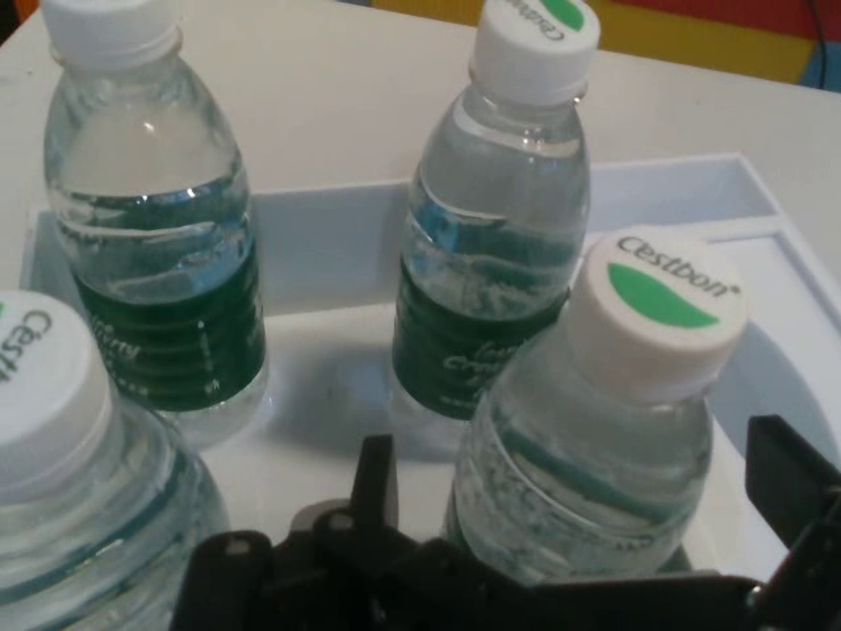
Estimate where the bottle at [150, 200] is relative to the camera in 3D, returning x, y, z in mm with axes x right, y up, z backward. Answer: (-76, 32, -224)
